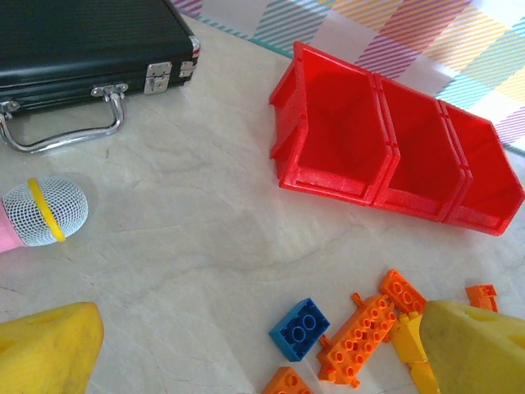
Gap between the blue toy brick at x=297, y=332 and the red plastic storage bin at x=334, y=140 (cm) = 11.3
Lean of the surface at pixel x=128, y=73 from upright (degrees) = 2
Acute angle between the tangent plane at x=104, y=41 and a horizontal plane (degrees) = 0
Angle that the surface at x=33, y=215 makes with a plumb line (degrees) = 59
